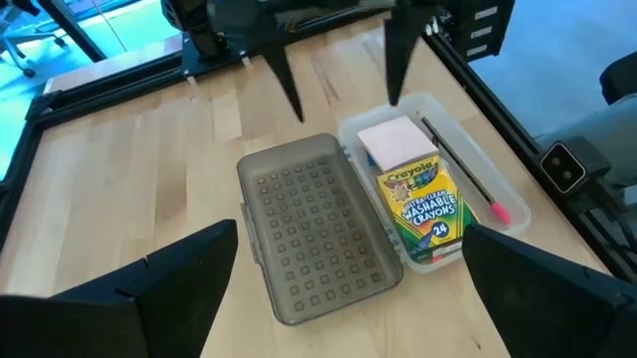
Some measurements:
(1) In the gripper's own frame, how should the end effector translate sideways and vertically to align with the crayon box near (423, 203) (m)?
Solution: Right 0.092 m and down 0.075 m.
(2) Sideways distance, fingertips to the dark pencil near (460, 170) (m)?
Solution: Right 0.159 m.
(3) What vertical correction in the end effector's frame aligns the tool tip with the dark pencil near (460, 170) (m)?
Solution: Down 0.065 m.
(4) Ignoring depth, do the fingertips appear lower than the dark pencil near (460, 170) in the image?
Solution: Yes.
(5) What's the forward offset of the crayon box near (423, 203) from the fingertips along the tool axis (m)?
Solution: 0.202 m.
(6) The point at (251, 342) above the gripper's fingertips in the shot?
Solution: No.
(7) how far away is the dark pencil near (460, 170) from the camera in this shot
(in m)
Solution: 0.393 m.
